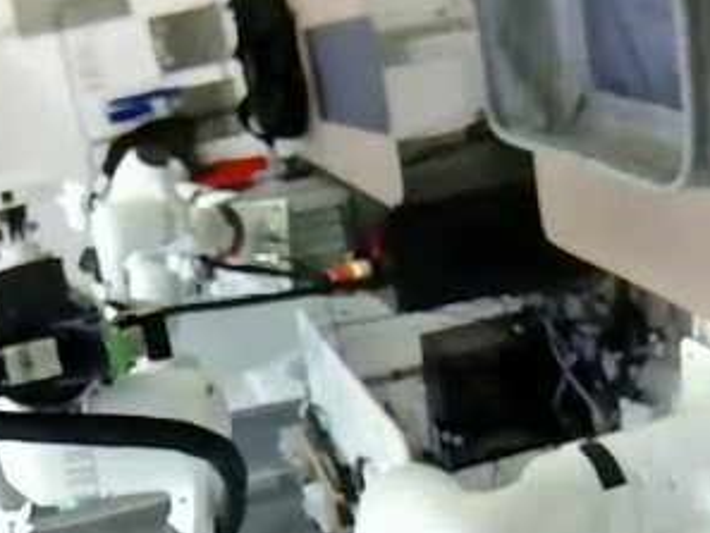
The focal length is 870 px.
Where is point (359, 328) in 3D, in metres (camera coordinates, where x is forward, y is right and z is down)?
(2.928, 0.017, 0.205)

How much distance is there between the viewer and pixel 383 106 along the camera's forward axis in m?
1.741

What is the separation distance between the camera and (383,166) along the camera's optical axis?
1.805 m

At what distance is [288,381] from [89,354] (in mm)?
2192

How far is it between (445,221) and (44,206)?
134.3cm

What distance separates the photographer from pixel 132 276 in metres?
1.537

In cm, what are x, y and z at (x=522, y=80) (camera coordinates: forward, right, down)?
(73.0, 14.4, -16.0)

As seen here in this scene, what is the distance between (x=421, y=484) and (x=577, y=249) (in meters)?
0.273

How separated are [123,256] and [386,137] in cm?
58.2

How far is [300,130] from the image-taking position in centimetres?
226.8

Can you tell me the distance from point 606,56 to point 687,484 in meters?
0.370

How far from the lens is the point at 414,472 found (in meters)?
0.731

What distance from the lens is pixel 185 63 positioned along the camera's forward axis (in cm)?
565.1

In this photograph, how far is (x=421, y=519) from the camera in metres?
0.674

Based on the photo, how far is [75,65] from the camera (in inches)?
219.02

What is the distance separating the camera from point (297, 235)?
2150 millimetres

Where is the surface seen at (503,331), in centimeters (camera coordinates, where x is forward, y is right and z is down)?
(269.0, 46.0, 19.0)
